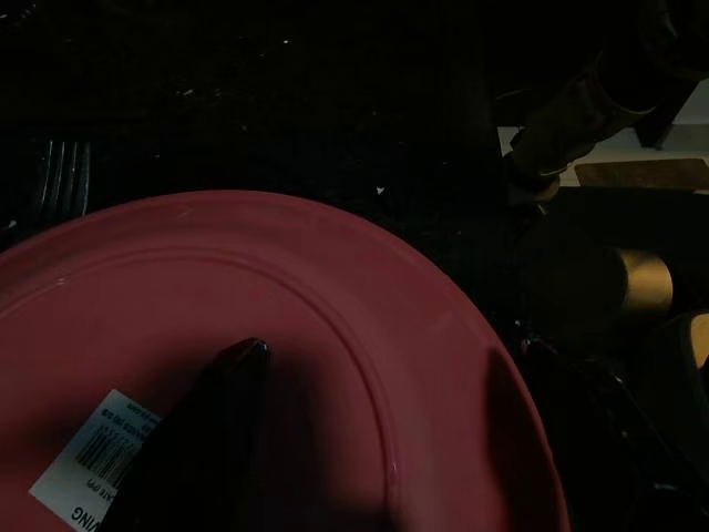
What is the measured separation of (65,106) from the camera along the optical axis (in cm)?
20.7

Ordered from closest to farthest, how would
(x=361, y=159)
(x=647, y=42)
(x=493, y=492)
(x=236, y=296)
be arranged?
(x=493, y=492), (x=236, y=296), (x=361, y=159), (x=647, y=42)

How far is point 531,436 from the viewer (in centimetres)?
9.9

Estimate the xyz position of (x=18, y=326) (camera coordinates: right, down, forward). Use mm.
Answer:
(-97, 18, 127)

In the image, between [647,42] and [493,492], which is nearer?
[493,492]

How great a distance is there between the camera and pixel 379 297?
0.127m

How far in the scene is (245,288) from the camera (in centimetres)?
12.9

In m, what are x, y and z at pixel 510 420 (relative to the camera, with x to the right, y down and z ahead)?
(0.035, 0.036, 0.103)

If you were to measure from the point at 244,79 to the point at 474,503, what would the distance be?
19.9 centimetres

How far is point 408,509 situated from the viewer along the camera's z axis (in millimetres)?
97

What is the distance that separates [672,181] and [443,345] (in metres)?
1.561

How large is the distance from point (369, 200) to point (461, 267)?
0.044m

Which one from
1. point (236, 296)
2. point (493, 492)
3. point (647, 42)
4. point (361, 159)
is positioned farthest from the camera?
point (647, 42)

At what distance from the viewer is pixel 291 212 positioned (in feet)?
0.468

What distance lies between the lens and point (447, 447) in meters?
0.104

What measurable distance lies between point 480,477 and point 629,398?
0.124ft

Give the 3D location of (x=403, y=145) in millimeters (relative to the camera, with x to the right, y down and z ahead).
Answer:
(19, -50, 188)

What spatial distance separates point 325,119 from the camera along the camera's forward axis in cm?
19.8

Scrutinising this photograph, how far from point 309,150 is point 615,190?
1387mm

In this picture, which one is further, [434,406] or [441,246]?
[441,246]

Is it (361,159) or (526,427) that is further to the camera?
(361,159)

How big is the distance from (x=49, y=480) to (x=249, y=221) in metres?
0.084

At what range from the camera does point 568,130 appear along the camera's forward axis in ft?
1.390
